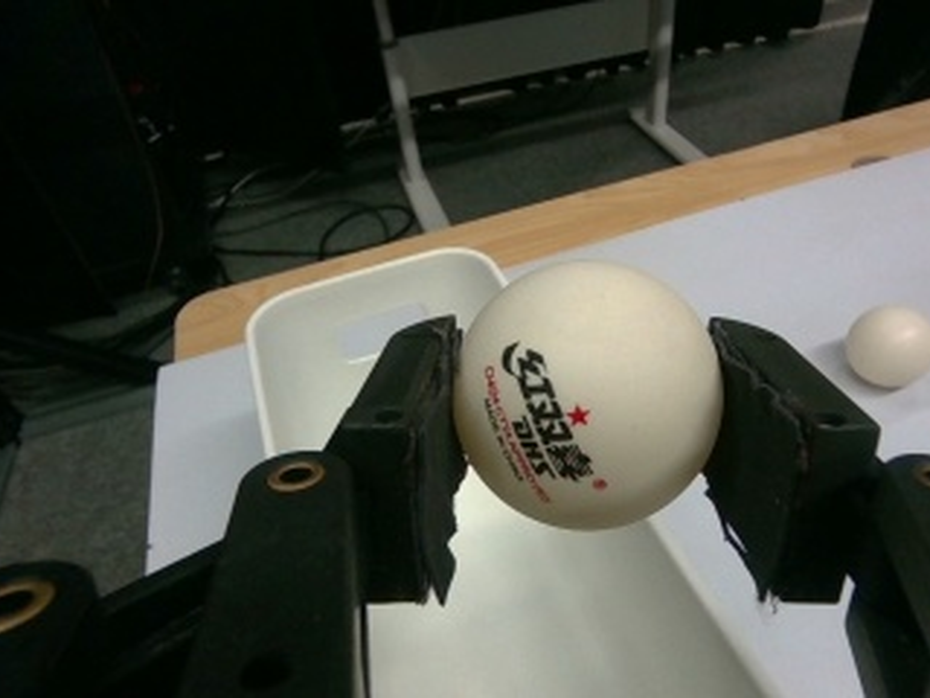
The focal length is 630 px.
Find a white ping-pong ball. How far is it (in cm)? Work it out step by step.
Pixel: (893, 335)
Edges: (892, 306), (892, 388)
Apparent span = 388 - 306 = 82 px
Actual span ≈ 3.9 cm
Distance = focal length · actual span / apparent span = 630 · 3.9 / 82 = 30.0 cm
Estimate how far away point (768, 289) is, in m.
0.38
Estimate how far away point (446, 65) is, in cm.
164.9
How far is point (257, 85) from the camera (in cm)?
157.7
